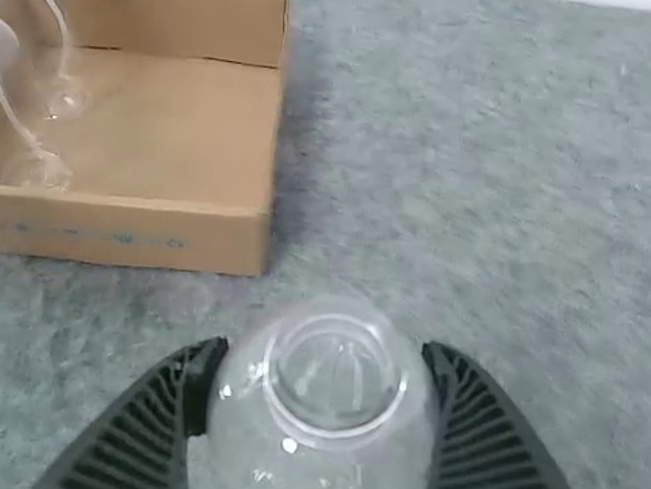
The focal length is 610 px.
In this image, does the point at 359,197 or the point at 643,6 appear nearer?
the point at 359,197

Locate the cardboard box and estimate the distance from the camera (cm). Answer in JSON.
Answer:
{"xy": [91, 235], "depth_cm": 27.5}

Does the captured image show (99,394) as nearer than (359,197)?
Yes

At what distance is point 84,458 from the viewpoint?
0.303 feet

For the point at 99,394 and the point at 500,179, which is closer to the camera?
the point at 99,394

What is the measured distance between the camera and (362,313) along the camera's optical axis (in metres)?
0.12

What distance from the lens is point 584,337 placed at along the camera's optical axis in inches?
11.52

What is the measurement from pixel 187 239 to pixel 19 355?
9.1 cm

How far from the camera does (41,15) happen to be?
341 mm

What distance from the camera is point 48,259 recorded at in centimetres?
29.7

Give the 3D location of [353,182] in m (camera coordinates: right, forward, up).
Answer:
(0.016, 0.334, 0.034)

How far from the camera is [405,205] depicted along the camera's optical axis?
32.7 cm

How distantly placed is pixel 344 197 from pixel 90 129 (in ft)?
0.48

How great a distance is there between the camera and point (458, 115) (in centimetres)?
36.4

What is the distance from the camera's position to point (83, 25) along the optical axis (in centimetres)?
35.6

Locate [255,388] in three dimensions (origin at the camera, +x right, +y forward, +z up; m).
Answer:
(-0.013, 0.113, -0.027)

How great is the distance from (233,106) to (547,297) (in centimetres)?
20.1

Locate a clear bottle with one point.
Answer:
(322, 412)

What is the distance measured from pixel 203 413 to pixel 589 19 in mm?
410
